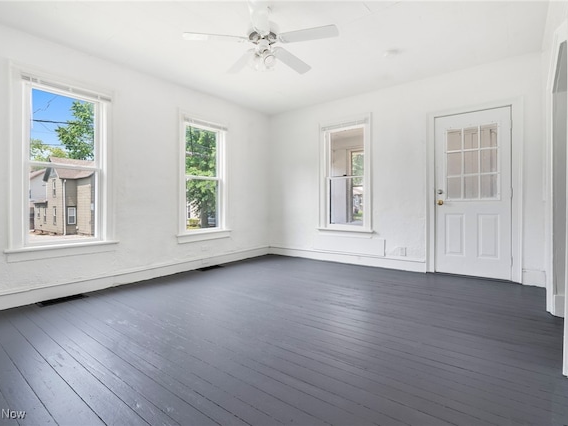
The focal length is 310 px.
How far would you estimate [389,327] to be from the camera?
8.17ft

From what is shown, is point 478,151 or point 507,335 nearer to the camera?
point 507,335

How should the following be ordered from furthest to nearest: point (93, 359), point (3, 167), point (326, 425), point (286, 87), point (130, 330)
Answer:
point (286, 87) → point (3, 167) → point (130, 330) → point (93, 359) → point (326, 425)

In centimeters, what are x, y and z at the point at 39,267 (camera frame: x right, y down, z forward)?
(-250, 56, 322)

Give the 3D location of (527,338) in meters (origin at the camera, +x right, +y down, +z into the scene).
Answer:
(1.80, 0.92, 2.24)

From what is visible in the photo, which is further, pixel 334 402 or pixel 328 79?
pixel 328 79

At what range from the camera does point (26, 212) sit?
3.16 m

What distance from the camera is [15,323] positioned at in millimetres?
2650

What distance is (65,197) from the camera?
3505mm

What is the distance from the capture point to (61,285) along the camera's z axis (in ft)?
11.1

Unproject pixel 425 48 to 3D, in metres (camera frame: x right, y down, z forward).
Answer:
(1.61, -1.86, 3.46)

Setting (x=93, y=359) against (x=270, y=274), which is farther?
(x=270, y=274)

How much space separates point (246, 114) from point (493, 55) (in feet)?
12.3

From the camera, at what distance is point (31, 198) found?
3.23 meters

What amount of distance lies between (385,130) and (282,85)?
5.56ft

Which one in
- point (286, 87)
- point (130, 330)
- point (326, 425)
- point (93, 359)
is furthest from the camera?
point (286, 87)

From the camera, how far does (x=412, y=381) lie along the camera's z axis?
1.74 meters

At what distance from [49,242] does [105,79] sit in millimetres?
1975

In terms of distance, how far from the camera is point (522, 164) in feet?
12.0

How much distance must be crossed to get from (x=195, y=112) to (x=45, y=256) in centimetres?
271

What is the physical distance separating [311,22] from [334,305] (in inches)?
109

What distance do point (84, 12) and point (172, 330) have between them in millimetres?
2923

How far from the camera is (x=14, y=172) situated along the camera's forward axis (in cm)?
305
